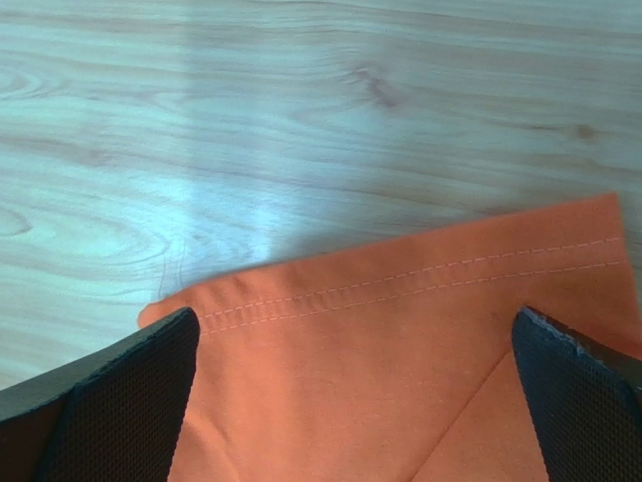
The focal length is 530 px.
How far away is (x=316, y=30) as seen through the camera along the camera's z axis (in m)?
0.15

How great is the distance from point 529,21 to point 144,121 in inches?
4.69

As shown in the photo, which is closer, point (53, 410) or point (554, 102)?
point (53, 410)

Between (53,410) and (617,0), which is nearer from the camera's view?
(53,410)

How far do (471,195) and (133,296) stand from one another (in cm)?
12.6

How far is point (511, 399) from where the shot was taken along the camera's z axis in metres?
0.15

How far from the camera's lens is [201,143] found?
169mm

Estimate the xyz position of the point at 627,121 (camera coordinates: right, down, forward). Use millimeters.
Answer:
(75, -29, 123)

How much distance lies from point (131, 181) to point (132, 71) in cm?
3.6

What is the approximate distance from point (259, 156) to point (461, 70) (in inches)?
2.53

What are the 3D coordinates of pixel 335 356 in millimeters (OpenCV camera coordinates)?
(5, 36, 167)

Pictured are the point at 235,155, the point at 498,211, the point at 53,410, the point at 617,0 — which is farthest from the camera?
the point at 235,155

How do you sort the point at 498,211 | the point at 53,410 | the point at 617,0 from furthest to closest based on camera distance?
1. the point at 498,211
2. the point at 617,0
3. the point at 53,410

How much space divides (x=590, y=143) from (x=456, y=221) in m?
0.04

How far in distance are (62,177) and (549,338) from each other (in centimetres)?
16.9

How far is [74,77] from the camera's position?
0.18 m

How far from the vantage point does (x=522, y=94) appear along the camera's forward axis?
5.15 inches

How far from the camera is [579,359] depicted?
100 mm

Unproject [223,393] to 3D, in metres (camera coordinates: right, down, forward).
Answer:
(-0.033, 0.053, 0.187)

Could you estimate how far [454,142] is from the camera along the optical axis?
140 millimetres

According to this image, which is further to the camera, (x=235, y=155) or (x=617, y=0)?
(x=235, y=155)

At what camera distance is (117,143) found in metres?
0.18

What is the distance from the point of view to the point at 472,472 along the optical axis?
0.16 metres
